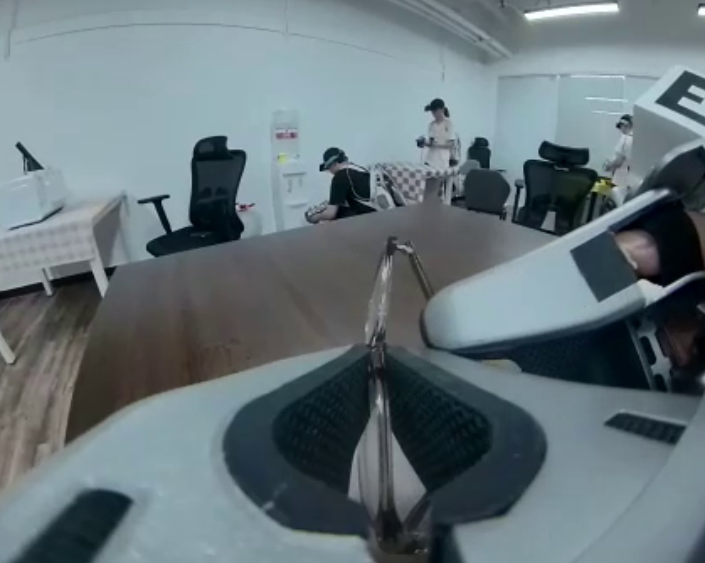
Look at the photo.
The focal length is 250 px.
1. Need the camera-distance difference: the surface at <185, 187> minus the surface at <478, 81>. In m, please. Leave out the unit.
-1.25
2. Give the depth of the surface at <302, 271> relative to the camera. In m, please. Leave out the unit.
0.57
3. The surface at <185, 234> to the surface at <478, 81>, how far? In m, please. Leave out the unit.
4.81
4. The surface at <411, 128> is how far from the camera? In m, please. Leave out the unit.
2.86
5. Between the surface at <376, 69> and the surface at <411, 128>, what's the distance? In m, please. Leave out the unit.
0.90
